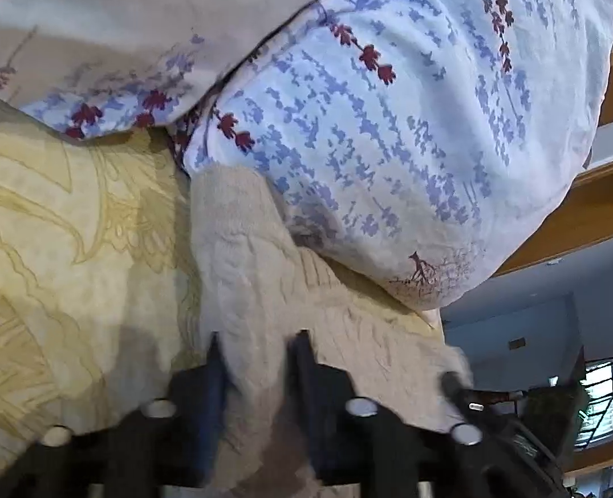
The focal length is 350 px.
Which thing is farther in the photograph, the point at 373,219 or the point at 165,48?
the point at 373,219

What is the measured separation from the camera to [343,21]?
0.128 meters

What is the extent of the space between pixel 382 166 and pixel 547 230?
64.38 inches

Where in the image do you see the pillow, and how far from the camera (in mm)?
[406, 113], 149 mm

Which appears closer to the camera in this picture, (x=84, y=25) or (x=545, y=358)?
(x=84, y=25)

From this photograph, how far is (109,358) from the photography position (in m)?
0.101

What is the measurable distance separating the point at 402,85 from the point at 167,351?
0.149 metres

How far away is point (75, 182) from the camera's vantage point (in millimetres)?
106

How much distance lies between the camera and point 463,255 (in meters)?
0.264

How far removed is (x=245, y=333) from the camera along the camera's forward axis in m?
0.106

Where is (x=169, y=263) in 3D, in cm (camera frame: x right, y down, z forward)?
(-5.6, 0.6, 13.6)

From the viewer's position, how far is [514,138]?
0.183 meters

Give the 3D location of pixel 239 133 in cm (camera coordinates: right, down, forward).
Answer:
(-2.8, -4.9, 14.1)

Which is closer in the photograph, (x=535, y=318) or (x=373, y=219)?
(x=373, y=219)

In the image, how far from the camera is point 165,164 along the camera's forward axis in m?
0.150

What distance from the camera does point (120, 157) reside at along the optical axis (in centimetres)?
12.8

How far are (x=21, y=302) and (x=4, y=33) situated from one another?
81 mm

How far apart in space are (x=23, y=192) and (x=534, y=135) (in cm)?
27.6
